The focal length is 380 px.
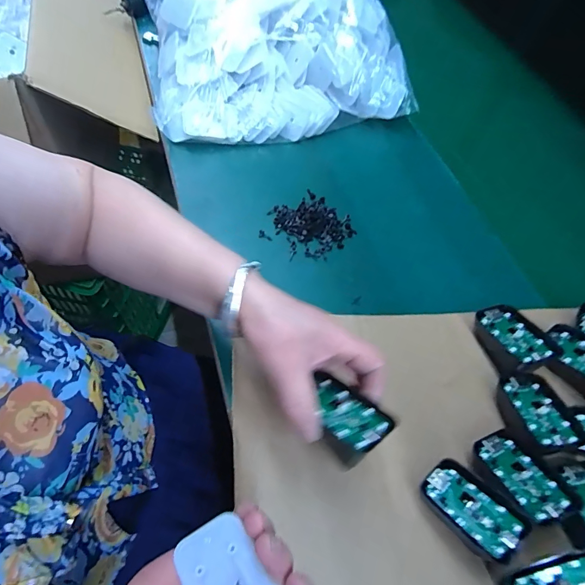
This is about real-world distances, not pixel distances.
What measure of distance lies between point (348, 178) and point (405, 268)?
0.495ft

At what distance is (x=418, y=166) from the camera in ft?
1.782

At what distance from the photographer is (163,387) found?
1.568 feet

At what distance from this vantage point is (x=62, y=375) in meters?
0.242

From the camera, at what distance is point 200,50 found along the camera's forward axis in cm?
51.7

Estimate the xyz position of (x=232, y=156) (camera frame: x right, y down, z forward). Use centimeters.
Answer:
(-8.4, -18.2, 53.1)

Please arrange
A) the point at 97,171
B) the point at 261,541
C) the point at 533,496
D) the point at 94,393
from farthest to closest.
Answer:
1. the point at 97,171
2. the point at 533,496
3. the point at 94,393
4. the point at 261,541

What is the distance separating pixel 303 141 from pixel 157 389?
1.274 ft

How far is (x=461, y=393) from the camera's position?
36.8 centimetres

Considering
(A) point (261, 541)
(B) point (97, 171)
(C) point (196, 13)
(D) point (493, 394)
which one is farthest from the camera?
(C) point (196, 13)

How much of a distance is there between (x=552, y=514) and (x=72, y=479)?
1.124ft

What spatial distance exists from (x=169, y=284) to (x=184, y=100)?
0.322m

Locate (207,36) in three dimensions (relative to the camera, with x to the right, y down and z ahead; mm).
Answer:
(-114, -329, 518)

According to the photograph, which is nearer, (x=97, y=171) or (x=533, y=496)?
(x=533, y=496)

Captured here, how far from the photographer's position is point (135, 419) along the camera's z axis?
0.364m

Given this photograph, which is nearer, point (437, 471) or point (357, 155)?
point (437, 471)

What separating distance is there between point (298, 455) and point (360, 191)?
13.04 inches

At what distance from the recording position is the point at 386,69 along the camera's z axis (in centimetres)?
54.2

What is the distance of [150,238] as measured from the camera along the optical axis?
0.306m

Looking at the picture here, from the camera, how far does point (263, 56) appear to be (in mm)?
533

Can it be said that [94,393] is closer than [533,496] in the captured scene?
Yes

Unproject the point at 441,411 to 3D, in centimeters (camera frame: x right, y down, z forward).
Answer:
(13.1, 10.8, 35.3)

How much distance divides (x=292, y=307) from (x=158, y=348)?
32.8cm
